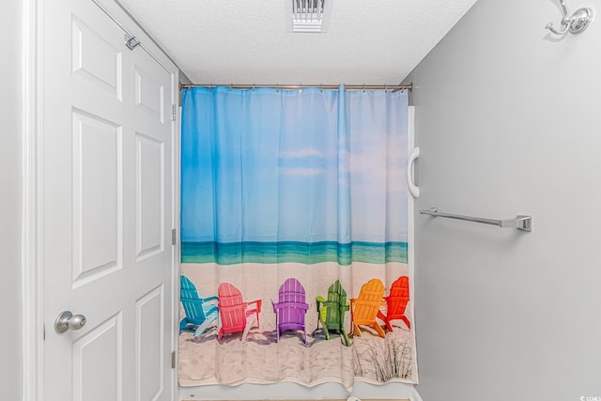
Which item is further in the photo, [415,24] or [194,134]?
[194,134]

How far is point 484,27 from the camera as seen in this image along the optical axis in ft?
4.14

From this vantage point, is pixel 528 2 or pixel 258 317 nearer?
pixel 528 2

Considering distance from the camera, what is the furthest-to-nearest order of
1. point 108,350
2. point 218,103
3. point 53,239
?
point 218,103
point 108,350
point 53,239

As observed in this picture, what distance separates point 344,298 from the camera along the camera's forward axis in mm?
2068

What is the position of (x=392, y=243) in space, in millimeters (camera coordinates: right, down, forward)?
(630, 294, 2092)

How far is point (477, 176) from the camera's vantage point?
4.35 ft

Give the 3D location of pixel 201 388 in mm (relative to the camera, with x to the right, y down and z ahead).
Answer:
(-673, 1276, 2088)

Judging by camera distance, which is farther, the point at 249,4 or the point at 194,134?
the point at 194,134

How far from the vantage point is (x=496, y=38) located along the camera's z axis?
119cm

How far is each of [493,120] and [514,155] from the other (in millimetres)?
188

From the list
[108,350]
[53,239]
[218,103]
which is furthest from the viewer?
[218,103]

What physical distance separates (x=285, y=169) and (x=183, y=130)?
729 millimetres

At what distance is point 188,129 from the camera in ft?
6.77

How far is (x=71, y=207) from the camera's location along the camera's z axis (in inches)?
42.5

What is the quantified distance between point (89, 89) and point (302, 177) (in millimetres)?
1264

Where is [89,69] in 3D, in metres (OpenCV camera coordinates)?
(-0.79, -0.50, 1.16)

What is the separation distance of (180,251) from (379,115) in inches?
64.2

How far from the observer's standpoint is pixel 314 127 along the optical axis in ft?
6.85

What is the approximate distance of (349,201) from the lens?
2.08 metres

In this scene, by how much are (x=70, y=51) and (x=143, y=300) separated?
45.6 inches

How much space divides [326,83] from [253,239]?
121 cm

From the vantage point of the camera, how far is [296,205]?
210 cm
